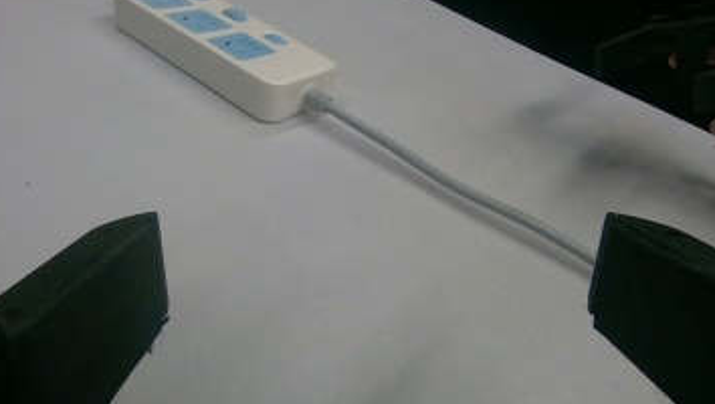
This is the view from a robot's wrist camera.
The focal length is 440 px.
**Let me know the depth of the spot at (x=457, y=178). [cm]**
around 29.5 cm

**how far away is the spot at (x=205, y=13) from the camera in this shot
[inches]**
around 12.3 in

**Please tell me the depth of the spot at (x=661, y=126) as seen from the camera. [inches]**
around 19.0 in

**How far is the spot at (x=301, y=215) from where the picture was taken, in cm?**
around 22.7 cm

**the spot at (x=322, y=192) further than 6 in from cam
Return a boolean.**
true

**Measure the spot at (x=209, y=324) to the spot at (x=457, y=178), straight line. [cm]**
around 18.8 cm

